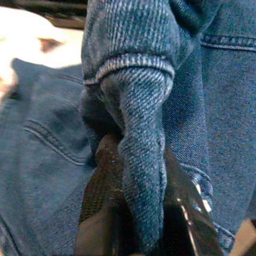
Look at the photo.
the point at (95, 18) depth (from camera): 2.4 in
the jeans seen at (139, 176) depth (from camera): 2.1 in
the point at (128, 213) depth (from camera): 2.2 in
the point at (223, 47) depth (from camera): 4.8 in
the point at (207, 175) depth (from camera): 3.6 in
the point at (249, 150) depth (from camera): 4.4 in
